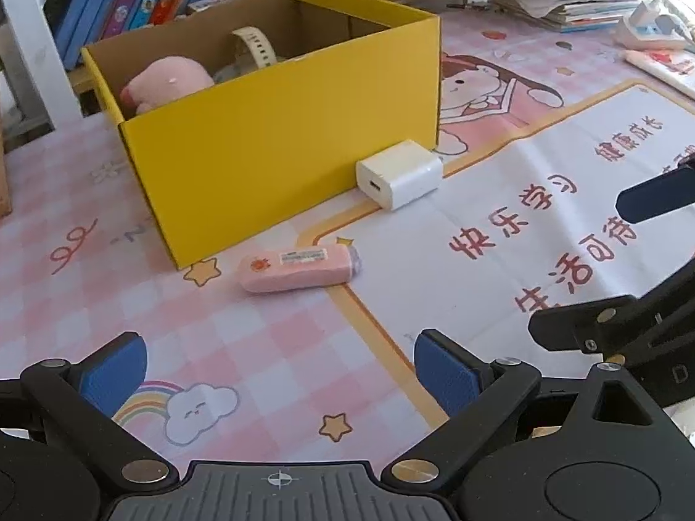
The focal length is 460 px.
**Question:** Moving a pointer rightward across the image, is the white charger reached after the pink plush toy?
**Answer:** Yes.

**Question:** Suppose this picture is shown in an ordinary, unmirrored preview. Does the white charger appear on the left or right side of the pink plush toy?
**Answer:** Right.

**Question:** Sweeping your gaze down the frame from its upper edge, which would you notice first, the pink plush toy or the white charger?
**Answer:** The pink plush toy.

